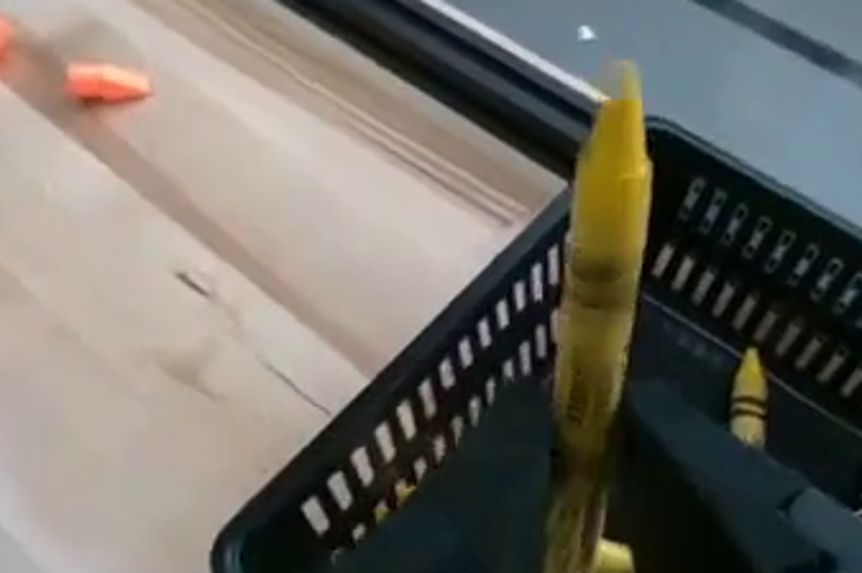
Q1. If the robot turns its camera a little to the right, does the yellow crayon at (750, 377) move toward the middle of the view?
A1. yes

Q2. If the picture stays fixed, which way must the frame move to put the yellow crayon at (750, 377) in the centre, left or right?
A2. right

